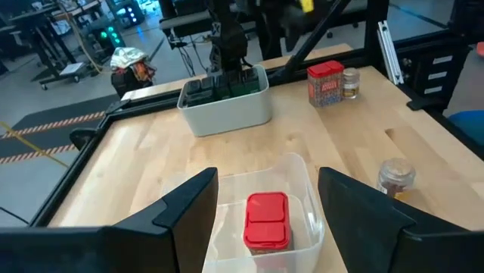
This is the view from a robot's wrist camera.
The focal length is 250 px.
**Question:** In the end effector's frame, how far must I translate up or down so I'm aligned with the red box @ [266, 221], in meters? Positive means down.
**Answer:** 0.115

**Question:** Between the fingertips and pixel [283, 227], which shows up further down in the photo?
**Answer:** pixel [283, 227]

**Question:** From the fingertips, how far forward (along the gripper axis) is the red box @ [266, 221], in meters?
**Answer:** 0.118

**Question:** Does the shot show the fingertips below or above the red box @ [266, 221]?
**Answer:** above

